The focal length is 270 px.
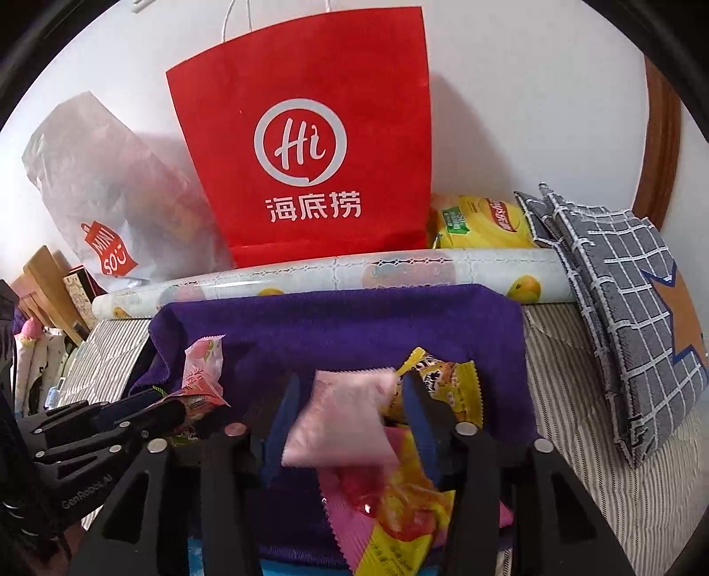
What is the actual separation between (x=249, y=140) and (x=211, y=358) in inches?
7.75

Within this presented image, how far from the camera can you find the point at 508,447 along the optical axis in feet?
0.211

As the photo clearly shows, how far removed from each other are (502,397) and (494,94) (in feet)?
1.145

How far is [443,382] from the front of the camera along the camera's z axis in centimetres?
14.4

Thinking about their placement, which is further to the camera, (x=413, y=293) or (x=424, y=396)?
(x=413, y=293)

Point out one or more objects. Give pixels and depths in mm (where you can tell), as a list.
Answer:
- grey checked cloth (621, 310)
- red paper bag (310, 155): 209 mm
- yellow packet (483, 222): 281 mm
- fruit-print roll (333, 275): 241 mm
- blurred pale pink packet (341, 421): 143 mm
- white Miniso plastic bag (111, 200)

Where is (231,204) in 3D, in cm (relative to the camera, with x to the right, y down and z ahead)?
(-12.4, -10.9, 25.1)

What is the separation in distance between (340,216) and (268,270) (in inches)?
3.40

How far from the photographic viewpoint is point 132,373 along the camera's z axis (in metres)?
0.197

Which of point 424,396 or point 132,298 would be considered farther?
point 132,298

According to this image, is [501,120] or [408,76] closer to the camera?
[408,76]

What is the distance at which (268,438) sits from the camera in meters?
0.075

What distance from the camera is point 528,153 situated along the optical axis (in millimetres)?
275

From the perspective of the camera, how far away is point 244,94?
6.46 inches

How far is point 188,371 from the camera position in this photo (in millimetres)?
204

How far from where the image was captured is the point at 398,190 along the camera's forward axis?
0.225m

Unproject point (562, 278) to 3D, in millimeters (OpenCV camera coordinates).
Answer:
(219, -30, 218)

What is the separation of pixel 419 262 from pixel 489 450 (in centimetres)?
19.2
